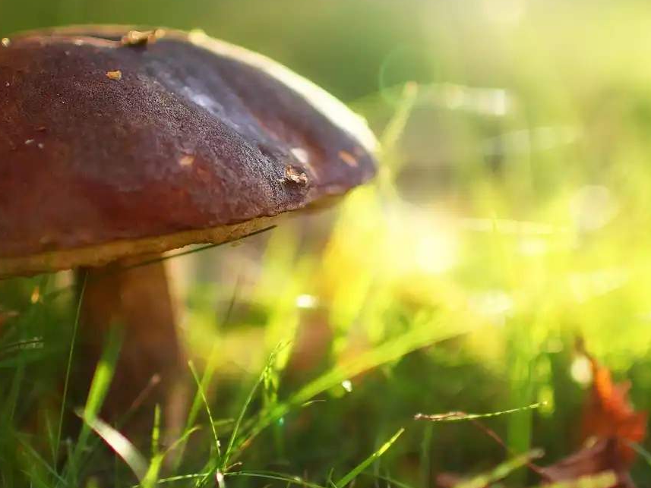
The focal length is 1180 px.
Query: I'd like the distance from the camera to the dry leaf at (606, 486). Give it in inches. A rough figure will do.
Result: 10 in
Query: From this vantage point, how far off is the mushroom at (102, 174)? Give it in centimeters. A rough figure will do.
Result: 22 cm
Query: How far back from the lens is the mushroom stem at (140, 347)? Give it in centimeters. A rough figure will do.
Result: 29 cm
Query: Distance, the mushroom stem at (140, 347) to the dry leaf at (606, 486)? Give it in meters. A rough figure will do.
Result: 0.11 m
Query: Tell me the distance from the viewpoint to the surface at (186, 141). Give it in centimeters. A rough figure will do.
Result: 23 cm
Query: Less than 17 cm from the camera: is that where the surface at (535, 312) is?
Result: No
